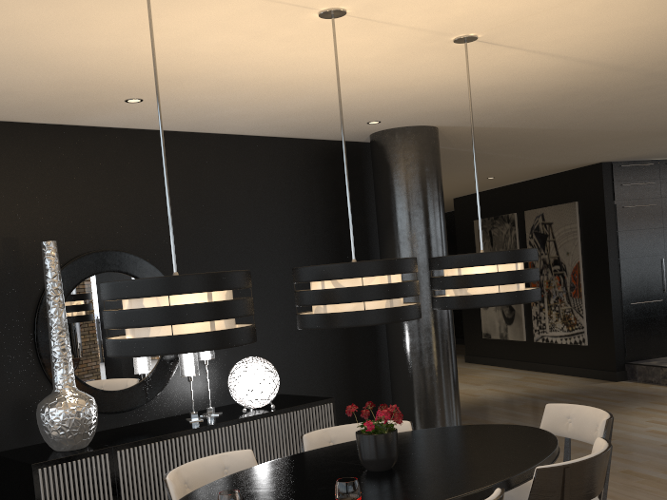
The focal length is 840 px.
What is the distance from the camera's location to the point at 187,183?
19.5 feet

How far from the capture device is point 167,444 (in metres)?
4.97

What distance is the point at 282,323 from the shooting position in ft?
21.1

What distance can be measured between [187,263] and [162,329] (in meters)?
3.12

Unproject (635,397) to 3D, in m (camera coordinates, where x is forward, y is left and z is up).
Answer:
(9.22, -3.32, -1.63)

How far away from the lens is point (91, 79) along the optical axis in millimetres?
4349

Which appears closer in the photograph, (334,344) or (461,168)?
(334,344)

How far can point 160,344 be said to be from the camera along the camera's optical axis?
108 inches

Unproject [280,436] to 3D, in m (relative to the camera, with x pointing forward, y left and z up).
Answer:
(5.55, 0.36, -1.25)

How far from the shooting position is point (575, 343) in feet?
36.6

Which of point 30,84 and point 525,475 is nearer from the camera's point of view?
point 525,475

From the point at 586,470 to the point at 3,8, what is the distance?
2.89 meters

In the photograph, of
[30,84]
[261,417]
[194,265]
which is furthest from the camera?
[194,265]

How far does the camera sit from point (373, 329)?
23.3 ft

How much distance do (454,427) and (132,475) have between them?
189cm

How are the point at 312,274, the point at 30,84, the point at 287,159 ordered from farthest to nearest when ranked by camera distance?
1. the point at 287,159
2. the point at 30,84
3. the point at 312,274

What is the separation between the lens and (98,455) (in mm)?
4647

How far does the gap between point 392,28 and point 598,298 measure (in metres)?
7.61

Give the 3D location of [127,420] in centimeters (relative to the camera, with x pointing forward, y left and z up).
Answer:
(545, 137, -113)

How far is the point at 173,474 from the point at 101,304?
1.95 metres

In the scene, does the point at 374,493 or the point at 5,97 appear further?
the point at 5,97

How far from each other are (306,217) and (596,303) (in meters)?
5.51

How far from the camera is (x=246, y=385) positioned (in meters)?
5.52
